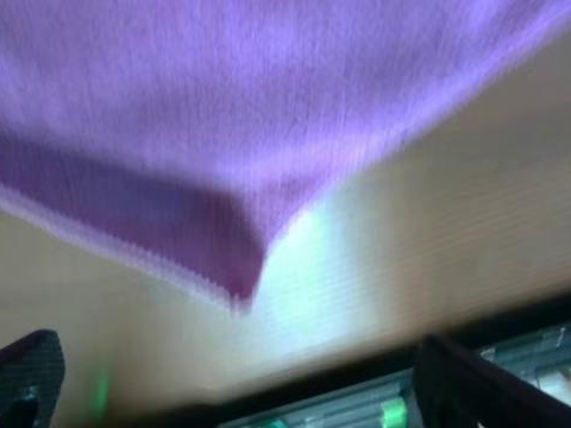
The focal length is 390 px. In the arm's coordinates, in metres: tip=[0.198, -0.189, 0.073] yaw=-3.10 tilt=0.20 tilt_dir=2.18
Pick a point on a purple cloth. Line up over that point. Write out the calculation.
Purple cloth: pixel (149, 120)
Spot straight below the gripper: (211, 177)
Gap right in the image ≈ -0.023 m
Gap up in the image ≈ 0.026 m
Image right, in the arm's axes = (cos(yaw), sin(yaw)) = (cos(-3.10), sin(-3.10)) = (-0.999, -0.042)
Image up, in the arm's axes = (-sin(yaw), cos(yaw)) = (0.042, -0.999)
Move = gap right · image right + gap up · image up = -0.023 · (-0.999, -0.042) + 0.026 · (0.042, -0.999) = (0.024, -0.025) m
Goal = tip + move = (0.198, -0.189) + (0.024, -0.025) = (0.222, -0.214) m
Distance to move = √(0.024² + (-0.025)²) = 0.035 m
Lined up before moving (within 0.02 m)? 0.035 ≥ 0.02, so no
